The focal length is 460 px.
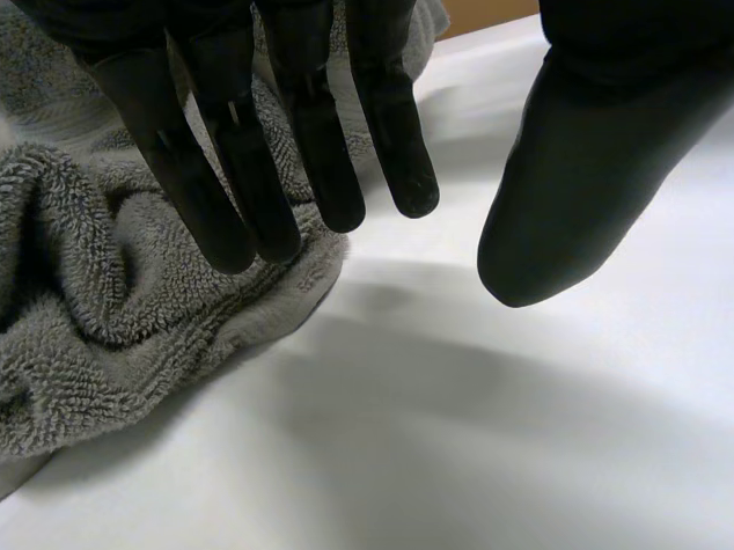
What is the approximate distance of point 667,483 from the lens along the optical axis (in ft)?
0.455

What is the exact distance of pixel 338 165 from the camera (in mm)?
150

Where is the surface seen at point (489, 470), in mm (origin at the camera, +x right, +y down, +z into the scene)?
(44, 70, 162)

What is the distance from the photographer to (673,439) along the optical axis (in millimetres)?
147

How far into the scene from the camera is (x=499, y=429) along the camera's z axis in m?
0.171

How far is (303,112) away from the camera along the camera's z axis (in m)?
0.142

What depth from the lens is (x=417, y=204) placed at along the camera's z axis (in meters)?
0.153

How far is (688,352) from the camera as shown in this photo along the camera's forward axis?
0.545 feet

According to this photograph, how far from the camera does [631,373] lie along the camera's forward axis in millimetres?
168

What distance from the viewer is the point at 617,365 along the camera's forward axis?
0.173 m
